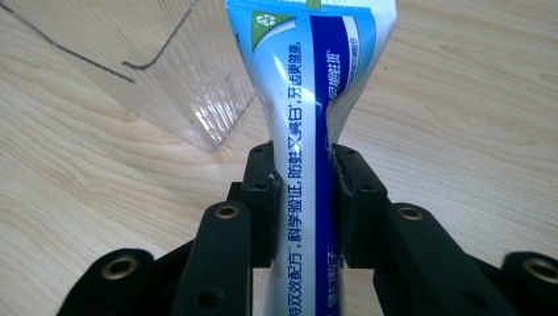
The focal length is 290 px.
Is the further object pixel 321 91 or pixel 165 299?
pixel 321 91

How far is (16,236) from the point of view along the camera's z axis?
21.2 centimetres

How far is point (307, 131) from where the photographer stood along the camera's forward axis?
0.084m

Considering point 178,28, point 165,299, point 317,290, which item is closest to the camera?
point 165,299

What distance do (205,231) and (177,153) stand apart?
0.563ft

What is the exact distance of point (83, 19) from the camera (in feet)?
0.627

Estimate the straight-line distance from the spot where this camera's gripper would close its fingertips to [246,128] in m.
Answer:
0.125

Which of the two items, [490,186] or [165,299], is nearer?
[165,299]

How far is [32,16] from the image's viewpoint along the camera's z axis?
16.2cm

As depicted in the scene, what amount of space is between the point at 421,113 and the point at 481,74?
2.47 inches

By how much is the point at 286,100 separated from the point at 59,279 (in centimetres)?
21.6

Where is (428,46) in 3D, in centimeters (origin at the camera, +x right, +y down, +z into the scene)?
(12.9, -9.6, 24.2)

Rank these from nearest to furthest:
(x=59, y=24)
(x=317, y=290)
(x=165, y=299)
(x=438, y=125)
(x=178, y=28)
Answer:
(x=165, y=299)
(x=317, y=290)
(x=178, y=28)
(x=59, y=24)
(x=438, y=125)

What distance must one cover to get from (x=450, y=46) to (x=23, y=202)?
370 mm

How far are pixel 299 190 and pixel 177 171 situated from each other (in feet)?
0.522

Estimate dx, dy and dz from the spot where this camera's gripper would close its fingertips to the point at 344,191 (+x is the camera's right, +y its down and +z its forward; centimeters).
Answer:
(1.0, 0.1, -3.2)

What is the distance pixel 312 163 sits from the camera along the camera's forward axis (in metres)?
0.084

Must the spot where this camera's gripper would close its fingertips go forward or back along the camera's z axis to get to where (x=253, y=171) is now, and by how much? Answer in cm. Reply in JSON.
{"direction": "back", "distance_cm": 2.5}

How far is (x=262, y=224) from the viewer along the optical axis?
3.16 inches

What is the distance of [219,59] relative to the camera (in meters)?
0.165

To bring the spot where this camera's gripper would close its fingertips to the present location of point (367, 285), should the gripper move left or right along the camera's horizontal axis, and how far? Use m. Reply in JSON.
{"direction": "right", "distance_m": 0.047}

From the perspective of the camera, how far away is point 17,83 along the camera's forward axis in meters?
0.270

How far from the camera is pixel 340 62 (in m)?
0.085

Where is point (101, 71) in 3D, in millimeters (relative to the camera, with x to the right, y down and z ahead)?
(-99, -49, 160)

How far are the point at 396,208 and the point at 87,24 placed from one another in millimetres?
226

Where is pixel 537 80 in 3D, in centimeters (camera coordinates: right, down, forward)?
(20.2, -6.1, 22.1)

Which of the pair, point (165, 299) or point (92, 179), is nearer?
point (165, 299)
